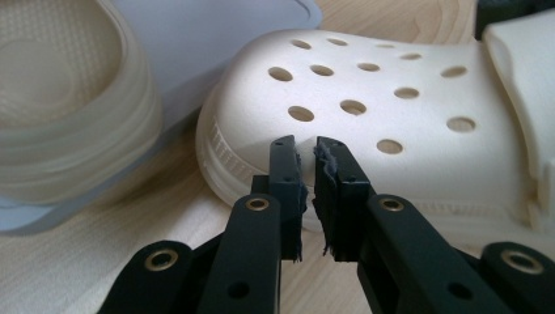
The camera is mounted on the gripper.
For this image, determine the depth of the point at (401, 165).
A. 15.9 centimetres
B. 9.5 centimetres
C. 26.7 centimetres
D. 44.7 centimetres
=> B
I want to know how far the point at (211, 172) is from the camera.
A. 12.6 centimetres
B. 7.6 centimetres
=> A
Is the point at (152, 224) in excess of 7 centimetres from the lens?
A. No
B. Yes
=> B
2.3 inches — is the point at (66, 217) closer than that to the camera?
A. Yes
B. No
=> B
